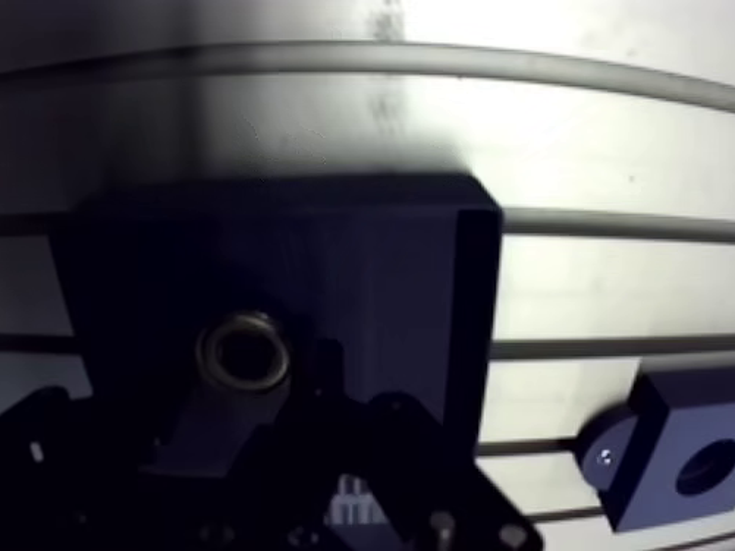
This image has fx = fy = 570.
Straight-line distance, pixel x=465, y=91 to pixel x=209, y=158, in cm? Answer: about 7.9 cm
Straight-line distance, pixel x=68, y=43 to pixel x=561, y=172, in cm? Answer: about 15.9 cm
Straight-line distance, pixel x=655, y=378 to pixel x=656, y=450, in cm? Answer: about 2.9 cm
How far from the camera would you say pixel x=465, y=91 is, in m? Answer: about 0.158 m
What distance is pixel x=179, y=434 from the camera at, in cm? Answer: about 20.4 cm
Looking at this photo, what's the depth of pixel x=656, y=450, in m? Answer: about 0.195 m
